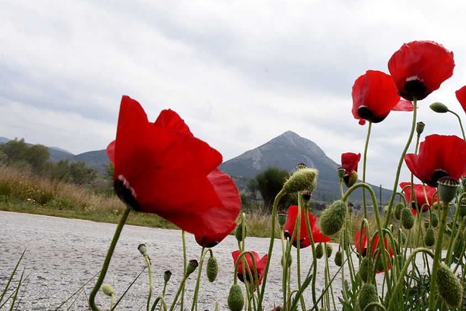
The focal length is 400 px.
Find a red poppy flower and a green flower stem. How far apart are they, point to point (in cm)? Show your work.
Red poppy flower: at (170, 172), depth: about 15.8 cm
Green flower stem: at (401, 160), depth: about 25.3 cm
Gap across the image: about 12.1 cm
Depth gap = 25.3 - 15.8 = 9.5 cm
Straight-line distance = sqrt(gap across the image^2 + depth gap^2) = sqrt(12.1^2 + 9.5^2) = 15.4 cm
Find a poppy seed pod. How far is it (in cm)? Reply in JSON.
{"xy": [449, 286], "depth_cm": 18.8}
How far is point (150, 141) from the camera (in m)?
0.154
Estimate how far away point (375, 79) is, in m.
0.321
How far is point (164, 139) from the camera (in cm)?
15.4
